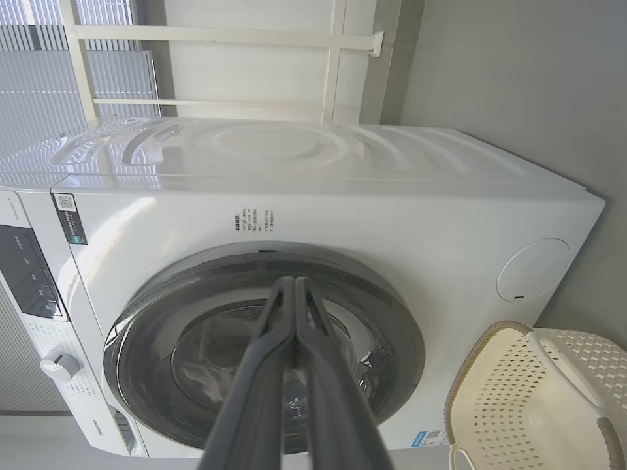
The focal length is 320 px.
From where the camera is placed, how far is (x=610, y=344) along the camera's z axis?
403 millimetres

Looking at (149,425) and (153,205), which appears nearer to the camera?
(153,205)

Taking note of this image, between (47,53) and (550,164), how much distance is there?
4.680 feet

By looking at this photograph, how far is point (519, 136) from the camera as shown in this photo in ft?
1.898

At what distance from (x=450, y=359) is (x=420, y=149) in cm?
35.6

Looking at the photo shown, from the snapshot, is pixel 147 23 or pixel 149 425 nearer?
pixel 149 425

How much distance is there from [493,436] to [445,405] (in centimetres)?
8.4

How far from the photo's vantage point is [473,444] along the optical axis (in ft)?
1.739

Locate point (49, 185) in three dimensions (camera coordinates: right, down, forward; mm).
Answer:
(-301, -56, 330)

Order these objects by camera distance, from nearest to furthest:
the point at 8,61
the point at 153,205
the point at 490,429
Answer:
the point at 153,205, the point at 490,429, the point at 8,61

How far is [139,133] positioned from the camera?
0.538 meters

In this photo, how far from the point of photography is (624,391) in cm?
33.7

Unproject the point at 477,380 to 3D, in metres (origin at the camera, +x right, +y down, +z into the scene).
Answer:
(0.260, 0.231, 0.519)

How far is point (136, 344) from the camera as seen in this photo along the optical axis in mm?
408

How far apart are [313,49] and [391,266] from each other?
3.021 feet

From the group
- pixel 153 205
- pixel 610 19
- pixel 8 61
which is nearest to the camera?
pixel 153 205

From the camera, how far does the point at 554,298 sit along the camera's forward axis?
1.656 feet

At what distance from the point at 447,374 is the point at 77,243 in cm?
59.3

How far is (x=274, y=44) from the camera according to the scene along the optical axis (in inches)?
38.73

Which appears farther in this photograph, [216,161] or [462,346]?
[462,346]

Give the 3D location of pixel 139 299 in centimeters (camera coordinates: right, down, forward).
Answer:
(-21.3, 8.1, 37.1)

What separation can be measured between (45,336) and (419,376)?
0.574 meters

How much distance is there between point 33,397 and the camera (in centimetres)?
165.7
